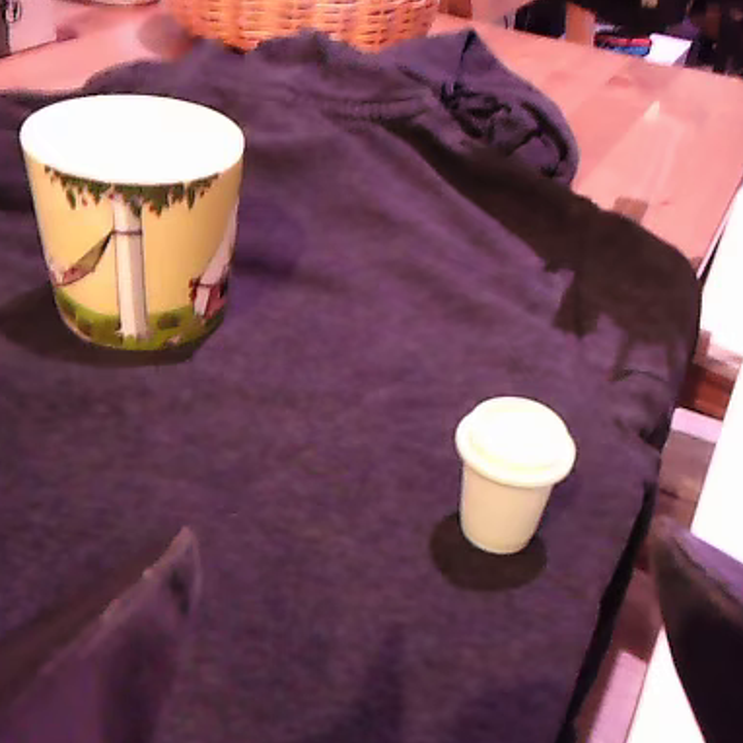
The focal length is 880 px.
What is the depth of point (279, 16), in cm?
65.3
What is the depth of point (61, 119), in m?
0.35
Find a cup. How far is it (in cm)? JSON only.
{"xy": [135, 174], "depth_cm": 32.0}
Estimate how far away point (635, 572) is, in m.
0.29
